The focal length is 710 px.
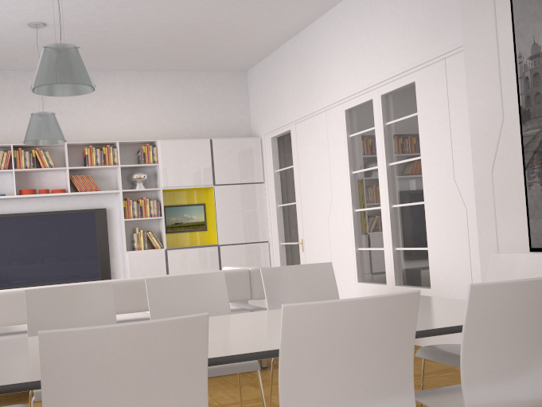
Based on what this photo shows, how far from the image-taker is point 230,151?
9810 millimetres

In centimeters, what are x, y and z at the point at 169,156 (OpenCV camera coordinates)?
(-137, -63, 950)

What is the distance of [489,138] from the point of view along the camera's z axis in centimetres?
519

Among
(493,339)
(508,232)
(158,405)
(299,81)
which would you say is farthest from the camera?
(299,81)

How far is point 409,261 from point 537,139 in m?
2.20

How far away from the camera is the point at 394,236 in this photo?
270 inches

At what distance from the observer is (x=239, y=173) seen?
9.83m

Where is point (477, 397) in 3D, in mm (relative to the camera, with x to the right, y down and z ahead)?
(696, 655, 2392)

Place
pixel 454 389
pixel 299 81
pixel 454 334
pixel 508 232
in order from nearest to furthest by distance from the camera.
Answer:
pixel 454 389
pixel 508 232
pixel 454 334
pixel 299 81

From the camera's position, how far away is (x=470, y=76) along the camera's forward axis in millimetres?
5353

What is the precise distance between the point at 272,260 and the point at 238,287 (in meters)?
4.13

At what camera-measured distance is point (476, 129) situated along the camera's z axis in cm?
532

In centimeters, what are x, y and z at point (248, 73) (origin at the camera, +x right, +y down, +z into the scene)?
(-33, -189, 1034)

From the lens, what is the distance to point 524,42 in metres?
4.79

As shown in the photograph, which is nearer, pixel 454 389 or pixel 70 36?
pixel 454 389

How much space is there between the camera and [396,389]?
2.28 meters

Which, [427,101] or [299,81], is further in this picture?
[299,81]

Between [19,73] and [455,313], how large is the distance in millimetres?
7681

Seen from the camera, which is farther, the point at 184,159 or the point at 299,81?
the point at 184,159

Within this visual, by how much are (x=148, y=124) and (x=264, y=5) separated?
3046mm

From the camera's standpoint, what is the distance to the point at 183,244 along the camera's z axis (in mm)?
9790

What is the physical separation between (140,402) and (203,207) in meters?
8.00

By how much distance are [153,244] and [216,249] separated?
0.86 m
